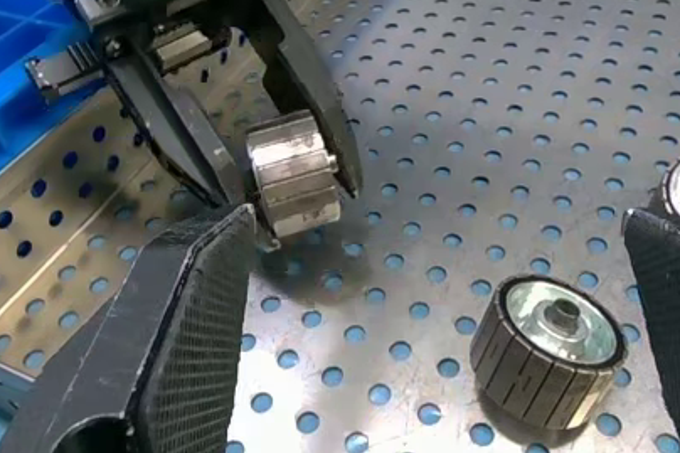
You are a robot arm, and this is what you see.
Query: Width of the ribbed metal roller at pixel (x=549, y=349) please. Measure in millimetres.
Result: 34 mm
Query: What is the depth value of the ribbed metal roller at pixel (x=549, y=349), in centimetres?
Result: 15.9 cm
